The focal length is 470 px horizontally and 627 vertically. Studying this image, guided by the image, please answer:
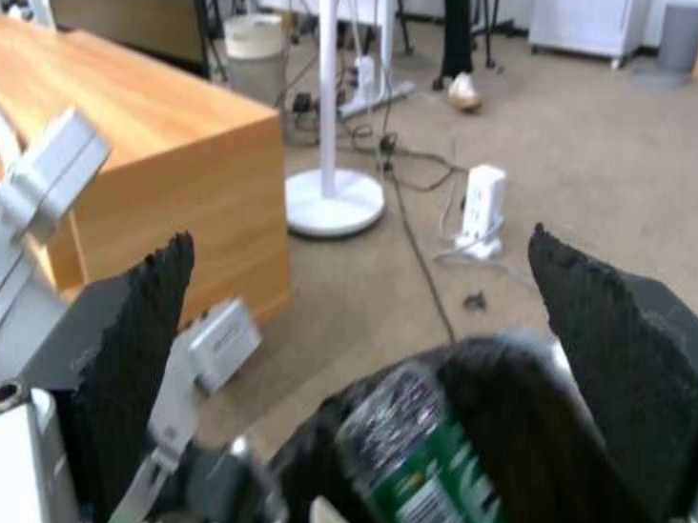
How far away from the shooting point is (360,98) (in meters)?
2.02

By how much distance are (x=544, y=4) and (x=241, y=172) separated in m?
2.73

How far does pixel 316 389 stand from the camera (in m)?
0.86

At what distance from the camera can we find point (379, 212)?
127.7 centimetres

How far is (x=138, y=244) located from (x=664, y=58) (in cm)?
292.5

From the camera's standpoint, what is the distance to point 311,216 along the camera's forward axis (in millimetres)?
1256

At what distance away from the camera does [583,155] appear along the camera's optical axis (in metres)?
1.69

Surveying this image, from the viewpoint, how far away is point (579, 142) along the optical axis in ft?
5.85

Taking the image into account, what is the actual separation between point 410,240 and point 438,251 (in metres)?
0.08

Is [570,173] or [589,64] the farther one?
[589,64]

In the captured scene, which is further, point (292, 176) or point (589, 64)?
point (589, 64)

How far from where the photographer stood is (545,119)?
199.0 cm

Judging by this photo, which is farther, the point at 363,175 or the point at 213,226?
the point at 363,175

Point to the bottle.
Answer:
(421, 478)

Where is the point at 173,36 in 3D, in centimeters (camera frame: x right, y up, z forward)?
(-34.8, 33.4, 89.6)

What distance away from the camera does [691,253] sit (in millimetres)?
1205

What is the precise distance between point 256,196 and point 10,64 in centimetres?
71.8

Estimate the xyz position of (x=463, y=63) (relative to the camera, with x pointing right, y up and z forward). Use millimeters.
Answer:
(519, 675, 2123)
